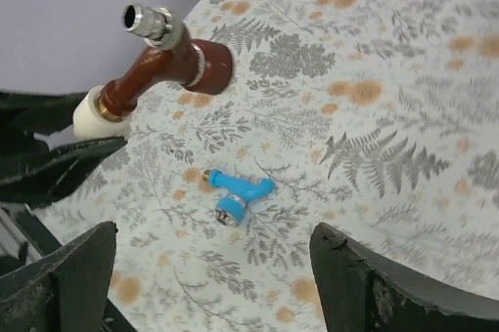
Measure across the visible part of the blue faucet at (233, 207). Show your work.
Physical size ≈ 7.1 cm
Edge pixels: (231, 225), (239, 177)
Apparent size = √((239 − 231)² + (225 − 177)²) = 49 px
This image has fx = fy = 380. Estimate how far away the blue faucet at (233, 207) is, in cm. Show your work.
Distance = focal length × physical size ÷ apparent size = 380 × 7.1 ÷ 49 = 55.1 cm
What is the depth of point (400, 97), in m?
0.529
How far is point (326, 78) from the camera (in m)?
0.599
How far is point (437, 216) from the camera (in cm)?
43.4
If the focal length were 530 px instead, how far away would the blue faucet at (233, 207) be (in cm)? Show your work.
Distance = focal length × physical size ÷ apparent size = 530 × 7.1 ÷ 49 = 76.8 cm
